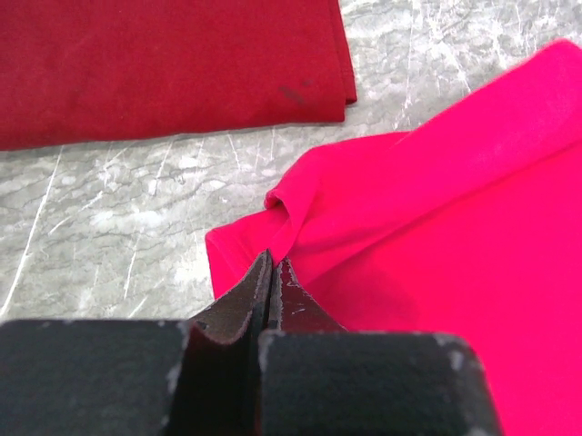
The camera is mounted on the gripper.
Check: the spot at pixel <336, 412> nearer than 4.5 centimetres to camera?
yep

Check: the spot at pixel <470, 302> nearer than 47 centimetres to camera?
yep

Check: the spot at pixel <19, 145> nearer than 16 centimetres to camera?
nope

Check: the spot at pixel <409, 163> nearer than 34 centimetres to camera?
yep

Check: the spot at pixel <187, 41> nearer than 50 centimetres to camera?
yep

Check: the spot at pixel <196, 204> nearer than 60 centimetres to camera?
yep

